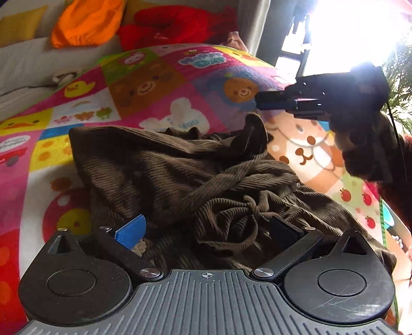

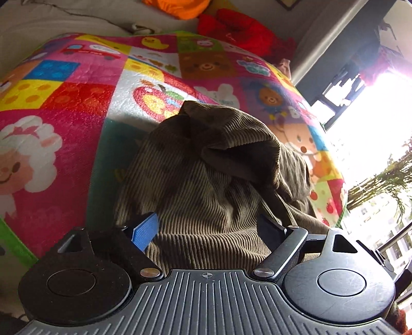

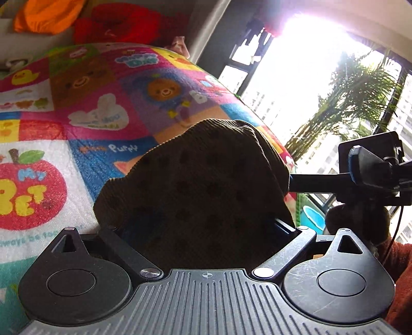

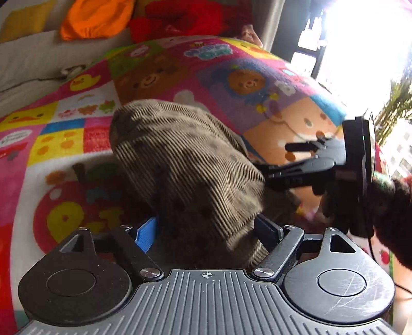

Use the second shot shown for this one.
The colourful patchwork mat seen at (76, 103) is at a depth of 19.5 cm.
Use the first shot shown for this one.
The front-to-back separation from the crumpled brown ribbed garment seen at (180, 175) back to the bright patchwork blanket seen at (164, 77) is 28.0 cm.
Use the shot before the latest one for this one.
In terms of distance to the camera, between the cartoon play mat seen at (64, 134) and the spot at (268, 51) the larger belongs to the spot at (268, 51).
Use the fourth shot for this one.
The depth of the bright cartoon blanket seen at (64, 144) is 22.9 cm.
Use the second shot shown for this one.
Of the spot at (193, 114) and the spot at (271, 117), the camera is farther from the spot at (271, 117).
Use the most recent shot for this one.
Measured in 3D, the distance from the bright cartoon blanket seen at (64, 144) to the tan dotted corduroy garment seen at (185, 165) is 21.4 cm.
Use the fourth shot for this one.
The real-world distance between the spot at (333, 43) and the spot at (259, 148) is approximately 268.3 cm.
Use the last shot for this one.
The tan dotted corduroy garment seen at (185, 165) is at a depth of 14.7 cm.
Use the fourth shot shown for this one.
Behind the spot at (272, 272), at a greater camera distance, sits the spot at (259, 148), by 28.3 cm.
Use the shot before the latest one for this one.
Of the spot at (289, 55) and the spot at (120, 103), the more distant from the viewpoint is the spot at (289, 55).
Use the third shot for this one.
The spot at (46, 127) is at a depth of 25.1 cm.
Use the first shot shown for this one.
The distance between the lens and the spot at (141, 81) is 47.3 cm.
